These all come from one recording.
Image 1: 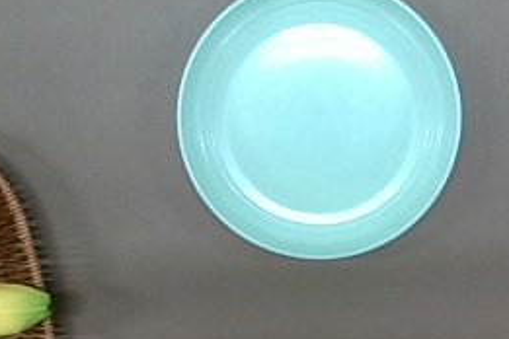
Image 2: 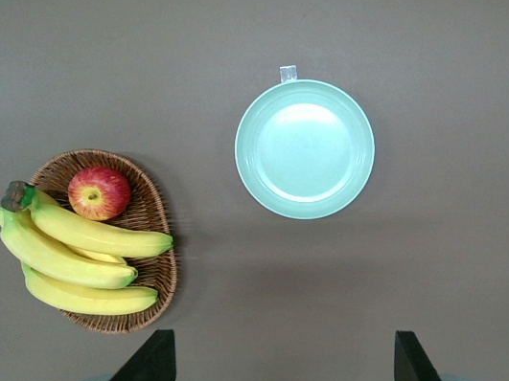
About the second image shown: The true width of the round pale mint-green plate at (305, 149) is 19.9 cm.
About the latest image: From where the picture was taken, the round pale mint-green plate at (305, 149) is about 54.4 cm away.
